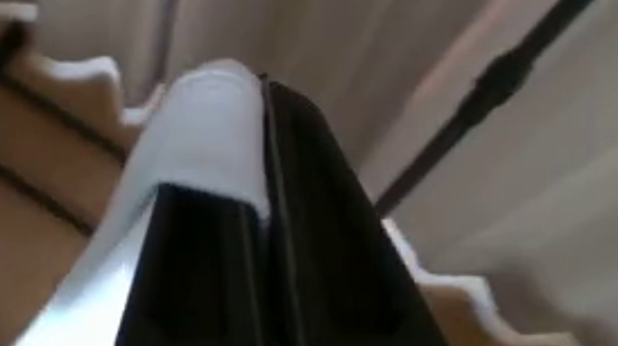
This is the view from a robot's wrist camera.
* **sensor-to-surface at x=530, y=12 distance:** 0.83 metres
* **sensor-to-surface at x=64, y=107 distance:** 1.44 metres
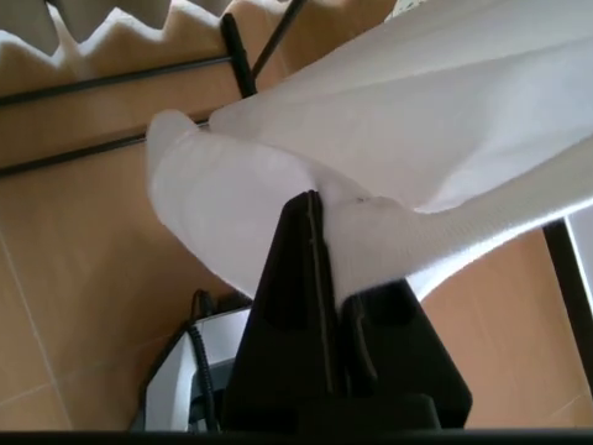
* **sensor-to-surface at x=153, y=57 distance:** 1.08 metres
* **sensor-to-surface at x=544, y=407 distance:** 1.43 metres
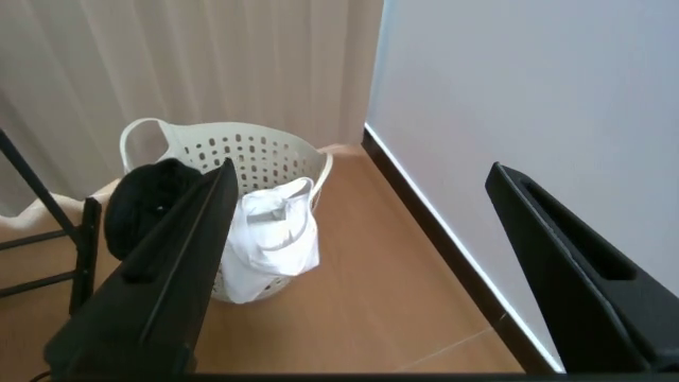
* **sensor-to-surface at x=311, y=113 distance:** 1.20 metres
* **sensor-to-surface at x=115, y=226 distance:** 0.64 metres
